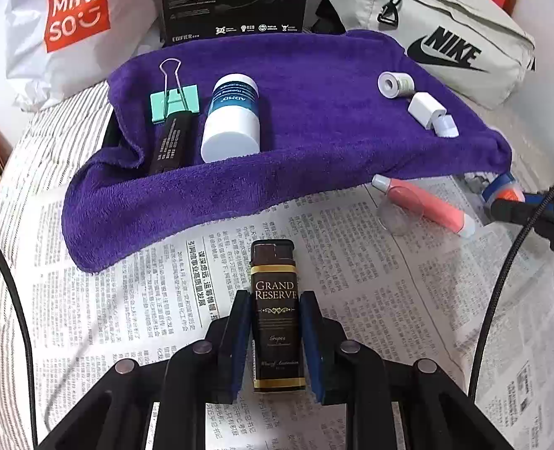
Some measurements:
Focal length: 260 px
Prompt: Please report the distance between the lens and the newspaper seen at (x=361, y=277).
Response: 136 millimeters

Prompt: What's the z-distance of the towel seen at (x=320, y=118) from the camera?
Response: 199 millimeters

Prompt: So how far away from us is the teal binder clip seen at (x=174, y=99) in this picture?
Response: 183 millimeters

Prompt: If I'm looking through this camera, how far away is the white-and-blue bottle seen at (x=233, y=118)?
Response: 141 millimeters

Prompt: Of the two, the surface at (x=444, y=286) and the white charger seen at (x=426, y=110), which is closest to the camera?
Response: The surface at (x=444, y=286)

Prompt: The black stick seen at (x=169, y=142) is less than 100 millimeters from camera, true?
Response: No

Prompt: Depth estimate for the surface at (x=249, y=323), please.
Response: 105 millimeters

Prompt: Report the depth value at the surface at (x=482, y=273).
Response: 139 millimeters

